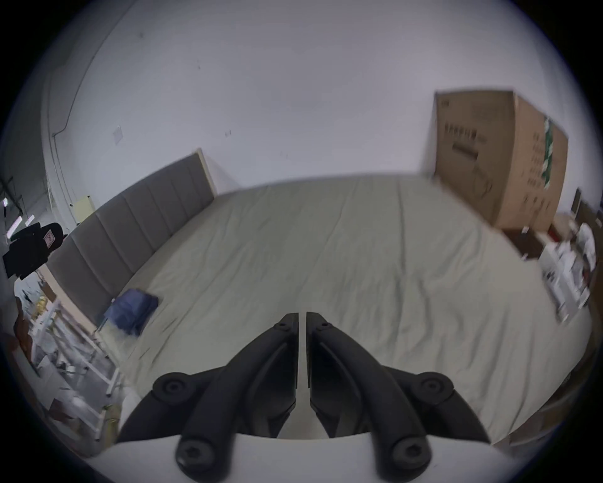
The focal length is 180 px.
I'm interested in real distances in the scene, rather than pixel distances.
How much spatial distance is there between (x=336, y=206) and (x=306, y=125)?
55.5 centimetres

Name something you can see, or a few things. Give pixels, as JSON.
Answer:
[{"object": "blue shirt", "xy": [133, 309]}]

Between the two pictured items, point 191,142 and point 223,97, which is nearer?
point 223,97

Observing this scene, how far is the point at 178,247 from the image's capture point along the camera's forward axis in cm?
68.2

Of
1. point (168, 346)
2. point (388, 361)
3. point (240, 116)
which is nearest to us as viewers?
point (388, 361)

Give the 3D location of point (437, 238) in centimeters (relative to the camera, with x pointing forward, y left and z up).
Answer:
(43.1, -40.3, 1.0)

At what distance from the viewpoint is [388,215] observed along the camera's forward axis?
56.9 centimetres

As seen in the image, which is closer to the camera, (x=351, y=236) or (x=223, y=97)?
(x=351, y=236)

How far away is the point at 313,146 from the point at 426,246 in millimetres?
814

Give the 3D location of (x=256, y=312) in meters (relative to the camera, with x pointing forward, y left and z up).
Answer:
(0.367, 0.099, -0.155)

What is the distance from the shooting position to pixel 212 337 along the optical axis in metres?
0.32

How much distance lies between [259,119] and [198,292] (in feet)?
3.18

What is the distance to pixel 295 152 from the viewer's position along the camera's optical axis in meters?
0.98

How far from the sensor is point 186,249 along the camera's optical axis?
0.65m

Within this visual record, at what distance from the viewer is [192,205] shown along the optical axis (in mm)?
986

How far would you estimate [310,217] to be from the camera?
25.71 inches

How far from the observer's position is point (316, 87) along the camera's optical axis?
0.72 m

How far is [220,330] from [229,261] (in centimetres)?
24.0
